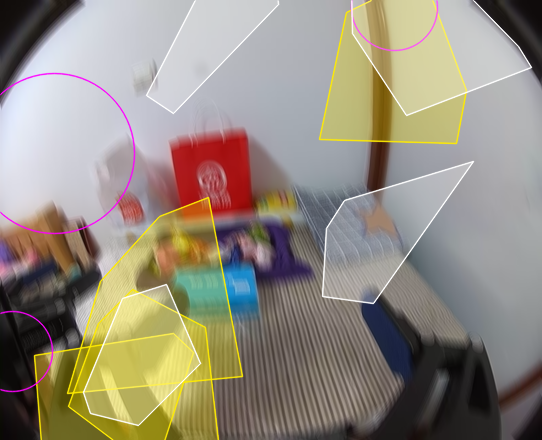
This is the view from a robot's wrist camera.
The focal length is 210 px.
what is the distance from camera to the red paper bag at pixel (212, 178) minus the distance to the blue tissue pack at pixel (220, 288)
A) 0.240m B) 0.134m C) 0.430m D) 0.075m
A
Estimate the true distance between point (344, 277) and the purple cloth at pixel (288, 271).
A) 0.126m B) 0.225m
A
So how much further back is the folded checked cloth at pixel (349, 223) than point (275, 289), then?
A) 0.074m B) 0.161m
B
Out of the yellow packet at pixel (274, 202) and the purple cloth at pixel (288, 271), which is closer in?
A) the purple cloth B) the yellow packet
A
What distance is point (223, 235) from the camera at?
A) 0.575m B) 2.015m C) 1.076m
A
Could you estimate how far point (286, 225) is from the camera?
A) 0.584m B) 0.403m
A
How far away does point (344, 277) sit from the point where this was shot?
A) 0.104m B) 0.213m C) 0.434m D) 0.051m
C
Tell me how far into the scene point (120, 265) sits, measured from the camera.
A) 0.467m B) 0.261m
A
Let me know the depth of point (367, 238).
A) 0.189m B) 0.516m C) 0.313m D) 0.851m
B
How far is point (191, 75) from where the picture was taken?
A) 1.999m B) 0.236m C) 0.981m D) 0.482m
D
